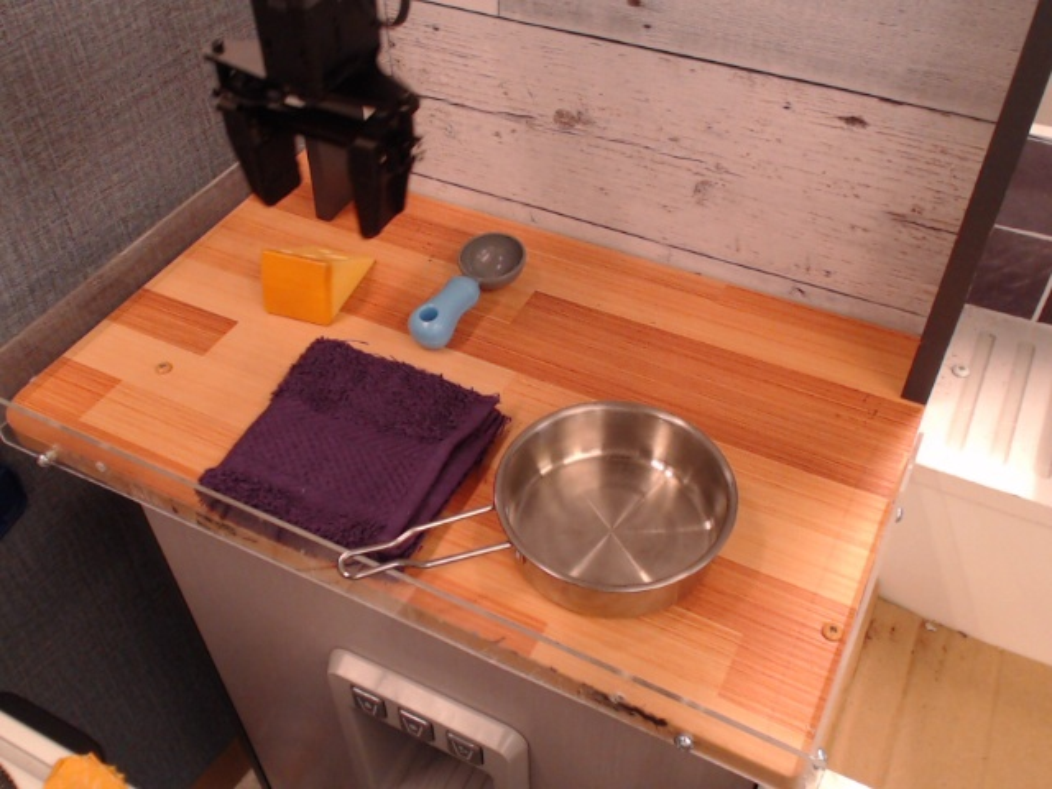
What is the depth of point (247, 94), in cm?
42.5
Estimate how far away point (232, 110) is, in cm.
42.2
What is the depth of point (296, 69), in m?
0.394
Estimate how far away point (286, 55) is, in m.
0.391
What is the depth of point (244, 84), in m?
0.424
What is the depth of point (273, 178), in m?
0.454
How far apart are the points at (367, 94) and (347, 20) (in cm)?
3.1
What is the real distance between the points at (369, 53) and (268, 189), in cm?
8.0
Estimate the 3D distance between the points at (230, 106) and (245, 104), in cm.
0.7
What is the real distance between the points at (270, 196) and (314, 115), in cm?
5.3
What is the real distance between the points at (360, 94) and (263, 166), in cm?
7.3
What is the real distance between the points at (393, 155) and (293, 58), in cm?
5.3
